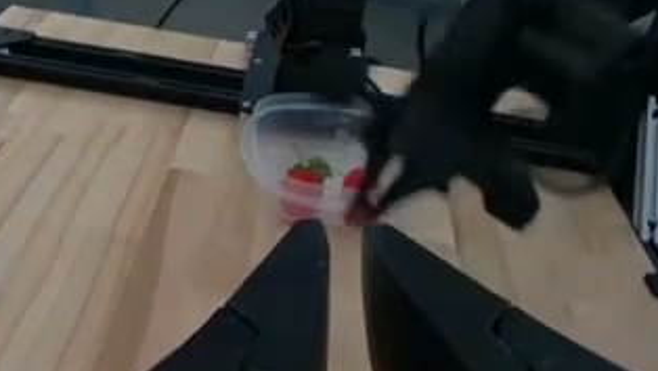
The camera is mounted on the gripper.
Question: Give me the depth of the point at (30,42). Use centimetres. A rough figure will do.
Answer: Roughly 76 centimetres.

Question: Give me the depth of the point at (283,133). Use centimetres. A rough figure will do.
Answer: Roughly 71 centimetres.

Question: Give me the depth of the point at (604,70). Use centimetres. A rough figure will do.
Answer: Roughly 38 centimetres.

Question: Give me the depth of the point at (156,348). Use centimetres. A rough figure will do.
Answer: Roughly 48 centimetres.

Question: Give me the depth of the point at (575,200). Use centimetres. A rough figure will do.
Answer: Roughly 74 centimetres.

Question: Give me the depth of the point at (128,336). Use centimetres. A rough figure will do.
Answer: Roughly 49 centimetres.

